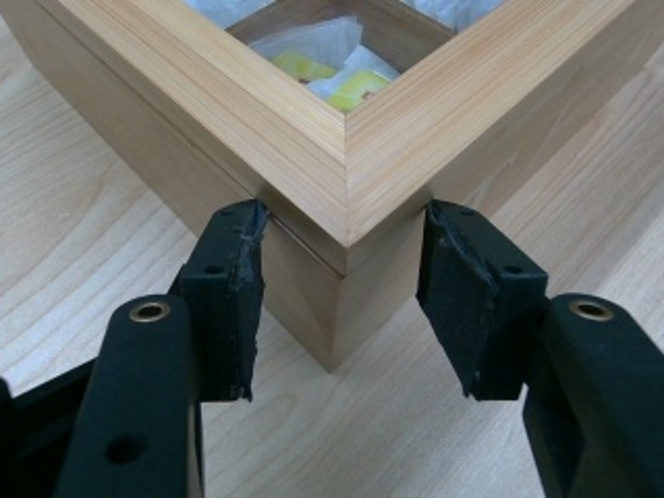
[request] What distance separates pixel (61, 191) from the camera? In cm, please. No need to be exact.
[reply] 19cm.
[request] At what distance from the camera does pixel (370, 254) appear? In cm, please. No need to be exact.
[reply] 9cm.
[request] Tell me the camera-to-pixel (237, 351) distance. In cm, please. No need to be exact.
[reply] 8cm.
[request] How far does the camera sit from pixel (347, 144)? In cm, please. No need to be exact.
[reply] 10cm.
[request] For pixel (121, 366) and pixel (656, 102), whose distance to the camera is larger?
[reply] Pixel (656, 102).
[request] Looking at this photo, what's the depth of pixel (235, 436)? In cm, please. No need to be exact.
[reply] 15cm.
